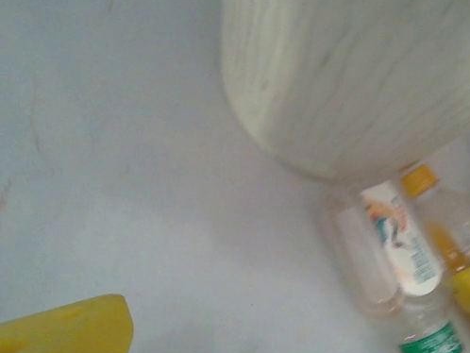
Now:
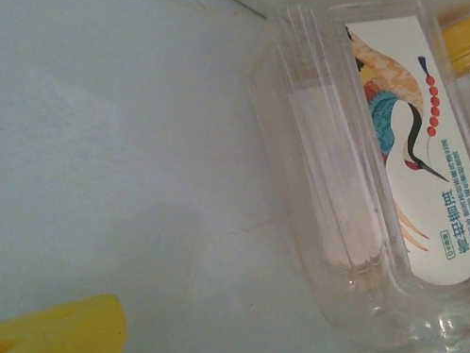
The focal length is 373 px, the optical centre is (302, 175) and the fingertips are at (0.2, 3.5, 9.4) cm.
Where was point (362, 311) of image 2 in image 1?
[388, 317]
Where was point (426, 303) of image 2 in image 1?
[414, 306]
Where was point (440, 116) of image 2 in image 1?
[406, 222]
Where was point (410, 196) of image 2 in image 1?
[397, 259]
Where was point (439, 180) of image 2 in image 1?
[409, 250]
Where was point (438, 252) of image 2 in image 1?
[414, 281]
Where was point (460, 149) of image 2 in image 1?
[417, 235]
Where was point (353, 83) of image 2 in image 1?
[366, 216]
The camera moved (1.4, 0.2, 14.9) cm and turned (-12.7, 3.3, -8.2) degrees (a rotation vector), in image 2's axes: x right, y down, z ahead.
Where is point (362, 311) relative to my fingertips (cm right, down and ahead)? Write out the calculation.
In image 1: (388, 317)
Lens distortion: small
With the camera's turn undone = (388, 317) rotated by (12.7, -3.3, 8.2) degrees = (347, 236)
Shift in y = 236 - 311 = -75 px
Pixels from centre = 236 - 175 = 61 px
Depth = (focal length * move down - pixels from centre * move ahead) / shift = (373 * 0.2 - 61 * 14.9) / (-75) = (74.6 - 908.9) / (-75) = -834.3 / (-75) = 11.1 cm
Right of the camera = (x - centre x) * depth / focal length = (362 - 302) * 11.1 / 373 = 1.8 cm
Down from the camera = (y - centre y) * depth / focal length = (311 - 175) * 11.1 / 373 = 4.0 cm
Offset = (right, down, depth) - fingertips = (1.8, 4.0, 11.1) - (0.2, 3.5, 9.4) = (1.6, 0.5, 1.7) cm
Would closing now pinch that exact spot? maybe
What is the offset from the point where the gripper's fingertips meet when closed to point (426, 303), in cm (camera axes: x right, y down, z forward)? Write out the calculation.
In image 1: (414, 306)
Lens distortion: small
With the camera's turn undone = (414, 306) rotated by (12.7, -3.3, 8.2) degrees = (373, 230)
Shift in y = 230 - 303 = -73 px
Pixels from centre = 230 - 175 = 55 px
Depth = (focal length * move down - pixels from centre * move ahead) / shift = (373 * 0.2 - 55 * 14.9) / (-73) = (74.6 - 819.5) / (-73) = -744.9 / (-73) = 10.2 cm
Right of the camera = (x - centre x) * depth / focal length = (426 - 302) * 10.2 / 373 = 3.4 cm
Down from the camera = (y - centre y) * depth / focal length = (303 - 175) * 10.2 / 373 = 3.5 cm
Offset = (right, down, depth) - fingertips = (3.4, 3.5, 10.2) - (0.2, 3.5, 9.4) = (3.2, 0.0, 0.8) cm
Would closing now pinch that exact spot? maybe
